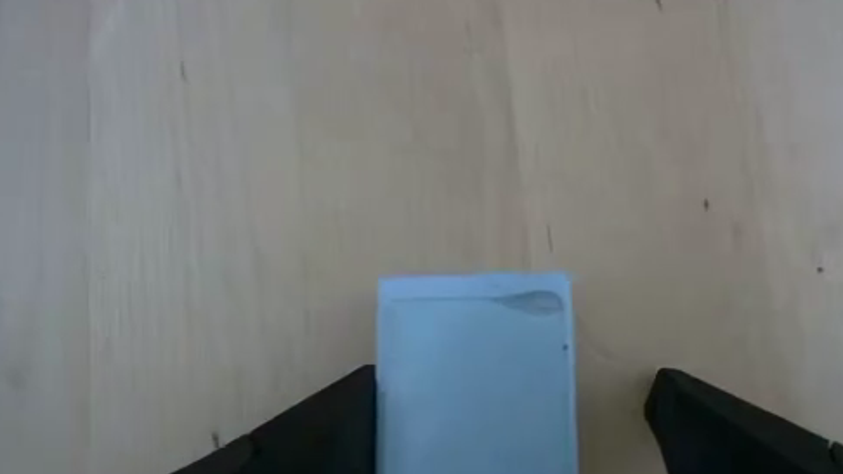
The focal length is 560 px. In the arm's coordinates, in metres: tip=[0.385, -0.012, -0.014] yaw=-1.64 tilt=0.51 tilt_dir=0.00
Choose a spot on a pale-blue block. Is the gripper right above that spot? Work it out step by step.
Pale-blue block: at (476, 436)
Spot straight below the gripper: (518, 392)
Gap right in the image ≈ -0.008 m
Gap up in the image ≈ -0.007 m
Image right, in the arm's axes = (cos(yaw), sin(yaw)) = (cos(-1.64), sin(-1.64)) = (-0.069, -0.998)
Image up, in the arm's axes = (-sin(yaw), cos(yaw)) = (0.998, -0.069)
Move = gap right × image right + gap up × image up = -0.008 × (-0.069, -0.998) + (-0.007) × (0.998, -0.069) = (-0.006, 0.008) m
New position = tip + move = (0.385, -0.012) + (-0.006, 0.008) = (0.379, -0.004) m
Distance to move = √((-0.006)² + 0.008²) = 0.010 m
Lined up (within 0.02 m)? 0.010 < 0.02, so yes
